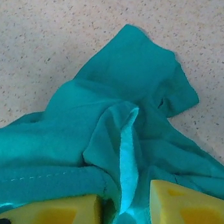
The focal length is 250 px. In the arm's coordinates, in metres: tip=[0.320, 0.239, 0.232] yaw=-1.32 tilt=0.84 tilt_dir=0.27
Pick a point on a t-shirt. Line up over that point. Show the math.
T-shirt: pixel (128, 76)
Where the gripper would land: (126, 191)
Gap right in the picture ≈ 0.000 m
Gap up in the picture ≈ 0.153 m
Picture right, in the arm's axes = (cos(yaw), sin(yaw)) = (cos(-1.32), sin(-1.32)) = (0.248, -0.969)
Picture up, in the arm's axes = (-sin(yaw), cos(yaw)) = (0.969, 0.248)
Move = gap right × picture right + gap up × picture up = 0.000 × (0.248, -0.969) + 0.153 × (0.969, 0.248) = (0.148, 0.038) m
Goal = tip + move = (0.320, 0.239) + (0.148, 0.038) = (0.468, 0.277) m
Length of the move = √(0.148² + 0.038²) = 0.153 m
Lined up before moving (within 0.02 m)? 0.153 ≥ 0.02, so no
